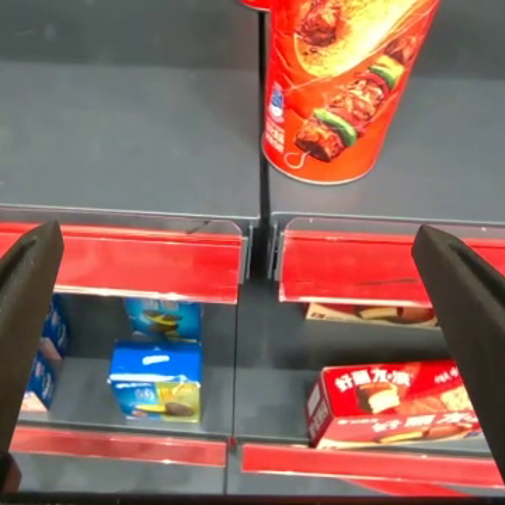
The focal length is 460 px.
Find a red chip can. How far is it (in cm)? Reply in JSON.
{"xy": [345, 42], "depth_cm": 18.8}
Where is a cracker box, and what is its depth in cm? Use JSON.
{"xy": [389, 401], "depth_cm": 43.5}
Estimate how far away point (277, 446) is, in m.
0.491
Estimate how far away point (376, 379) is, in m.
0.448
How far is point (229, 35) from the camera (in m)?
0.341
